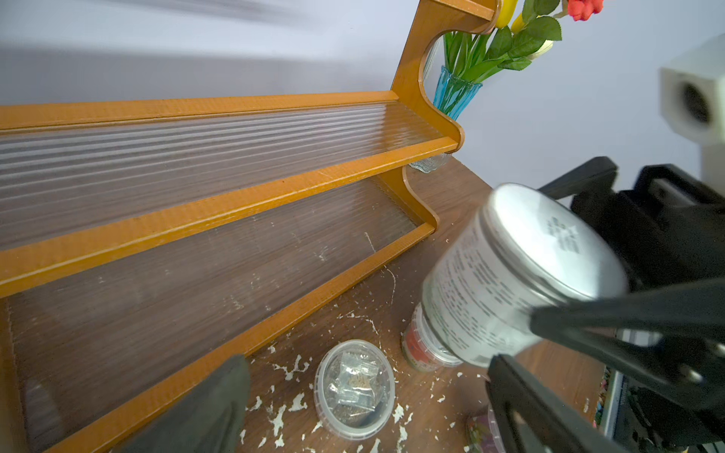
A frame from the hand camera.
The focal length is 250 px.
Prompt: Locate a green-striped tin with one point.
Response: I can't see the green-striped tin here.

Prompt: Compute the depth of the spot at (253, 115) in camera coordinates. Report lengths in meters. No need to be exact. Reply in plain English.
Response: The range from the camera to the spot at (253, 115) is 0.26 metres.

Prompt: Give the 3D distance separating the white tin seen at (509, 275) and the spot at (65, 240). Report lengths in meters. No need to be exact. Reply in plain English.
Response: A string stretched from the white tin seen at (509, 275) to the spot at (65, 240) would measure 0.23 metres.

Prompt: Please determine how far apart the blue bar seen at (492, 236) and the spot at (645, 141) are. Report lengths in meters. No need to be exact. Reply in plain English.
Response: I don't see the blue bar anywhere in the frame.

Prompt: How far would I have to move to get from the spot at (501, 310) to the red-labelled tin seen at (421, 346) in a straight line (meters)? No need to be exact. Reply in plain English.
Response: The direct distance between the spot at (501, 310) and the red-labelled tin seen at (421, 346) works out to 0.14 metres.

